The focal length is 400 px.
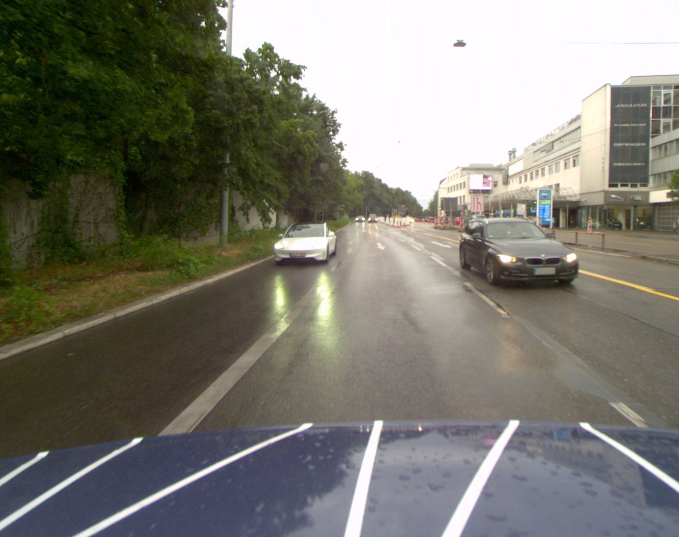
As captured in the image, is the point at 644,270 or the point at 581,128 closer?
the point at 644,270

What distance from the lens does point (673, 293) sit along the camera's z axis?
25.2ft

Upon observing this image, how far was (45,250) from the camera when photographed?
1159 cm

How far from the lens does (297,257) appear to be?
536 inches

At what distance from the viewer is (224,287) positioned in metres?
11.0

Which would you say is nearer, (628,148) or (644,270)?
(644,270)

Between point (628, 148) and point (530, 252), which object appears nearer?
point (530, 252)

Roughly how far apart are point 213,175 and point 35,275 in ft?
28.5

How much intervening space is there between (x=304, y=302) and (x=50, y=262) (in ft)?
25.5

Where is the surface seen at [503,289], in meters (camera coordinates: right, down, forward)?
(3.69, 0.46, 8.71)

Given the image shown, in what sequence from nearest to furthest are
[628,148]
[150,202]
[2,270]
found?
[2,270] < [150,202] < [628,148]

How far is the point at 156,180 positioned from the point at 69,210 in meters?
3.05

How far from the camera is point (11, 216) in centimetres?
1077

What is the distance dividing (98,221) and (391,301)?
30.8ft

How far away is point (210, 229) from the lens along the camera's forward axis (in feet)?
61.0

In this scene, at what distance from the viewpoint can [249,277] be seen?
40.7 ft

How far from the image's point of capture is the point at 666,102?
4843cm

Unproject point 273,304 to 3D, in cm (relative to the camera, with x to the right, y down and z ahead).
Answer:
(-127, 67, 845)

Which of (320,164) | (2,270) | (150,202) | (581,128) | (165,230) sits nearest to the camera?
(2,270)

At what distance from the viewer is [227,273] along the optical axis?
1242 cm

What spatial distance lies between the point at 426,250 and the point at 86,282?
1286cm

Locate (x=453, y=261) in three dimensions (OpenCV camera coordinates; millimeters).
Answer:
(4120, -271, 13930)

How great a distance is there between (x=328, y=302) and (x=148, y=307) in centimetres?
346
